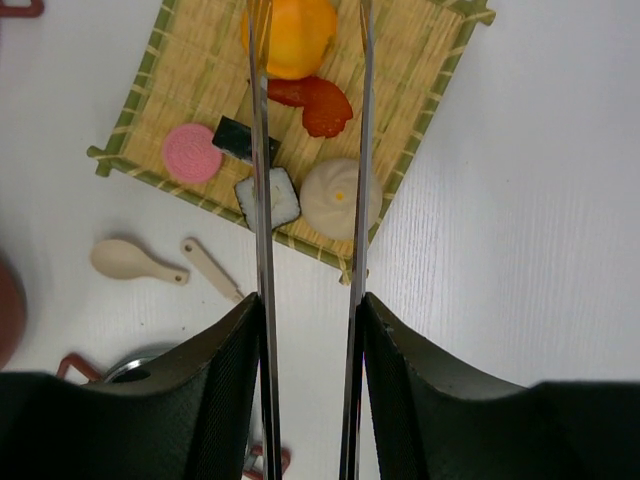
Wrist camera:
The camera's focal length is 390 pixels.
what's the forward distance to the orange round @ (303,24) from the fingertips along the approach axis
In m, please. 0.199 metres
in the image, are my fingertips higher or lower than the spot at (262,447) Higher
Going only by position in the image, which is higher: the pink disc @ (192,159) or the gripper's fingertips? The pink disc @ (192,159)
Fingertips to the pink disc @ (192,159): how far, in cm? 18.9 centimetres
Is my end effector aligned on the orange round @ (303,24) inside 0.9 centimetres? No
